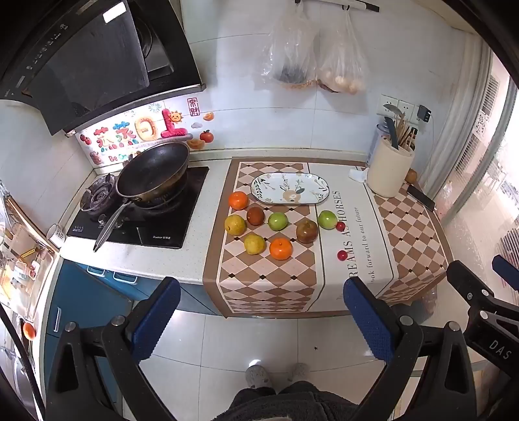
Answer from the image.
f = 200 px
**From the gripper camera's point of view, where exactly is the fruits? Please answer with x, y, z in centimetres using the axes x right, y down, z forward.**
[4.9, 0.3, 57.3]

